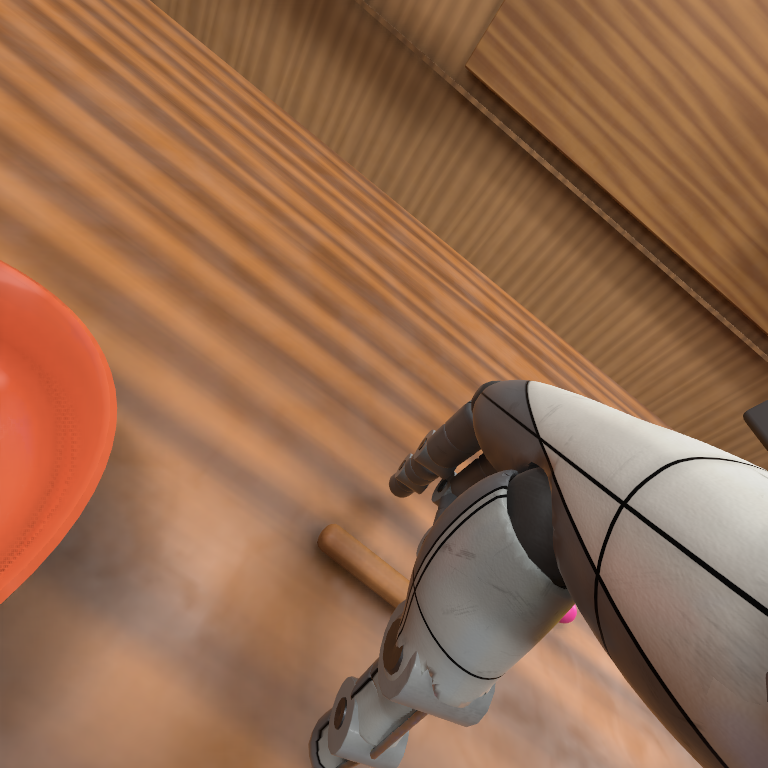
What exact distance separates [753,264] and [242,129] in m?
1.365

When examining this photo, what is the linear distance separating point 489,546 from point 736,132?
139.6 cm

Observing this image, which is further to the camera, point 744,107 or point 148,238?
point 744,107

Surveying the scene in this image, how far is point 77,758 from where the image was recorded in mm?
113

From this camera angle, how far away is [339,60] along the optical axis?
45.36 inches

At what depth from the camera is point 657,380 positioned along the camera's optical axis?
1374 millimetres

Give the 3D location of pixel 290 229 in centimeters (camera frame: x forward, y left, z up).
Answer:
(37.8, 9.1, 15.1)

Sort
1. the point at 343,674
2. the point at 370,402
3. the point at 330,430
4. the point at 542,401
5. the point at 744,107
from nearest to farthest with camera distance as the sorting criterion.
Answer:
the point at 542,401 → the point at 343,674 → the point at 330,430 → the point at 370,402 → the point at 744,107

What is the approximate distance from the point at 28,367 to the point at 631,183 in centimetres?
135.9

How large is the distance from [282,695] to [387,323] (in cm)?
28.5

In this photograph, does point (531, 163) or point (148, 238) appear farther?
point (531, 163)

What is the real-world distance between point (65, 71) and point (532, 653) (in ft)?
1.863

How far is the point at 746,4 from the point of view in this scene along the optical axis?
0.854 meters

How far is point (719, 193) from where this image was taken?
1034 millimetres

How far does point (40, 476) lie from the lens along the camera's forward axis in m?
0.132

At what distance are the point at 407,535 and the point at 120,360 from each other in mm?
181

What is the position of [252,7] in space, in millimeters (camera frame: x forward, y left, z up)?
(1146, 389, 1114)

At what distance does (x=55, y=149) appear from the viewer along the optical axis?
0.267 metres

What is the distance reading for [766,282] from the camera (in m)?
1.106

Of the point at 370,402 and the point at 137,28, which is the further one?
the point at 137,28

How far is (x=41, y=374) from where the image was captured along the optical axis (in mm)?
143

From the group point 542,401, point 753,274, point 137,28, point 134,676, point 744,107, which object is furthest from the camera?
point 753,274

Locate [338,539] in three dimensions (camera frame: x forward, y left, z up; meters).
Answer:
(0.187, 0.022, -0.075)
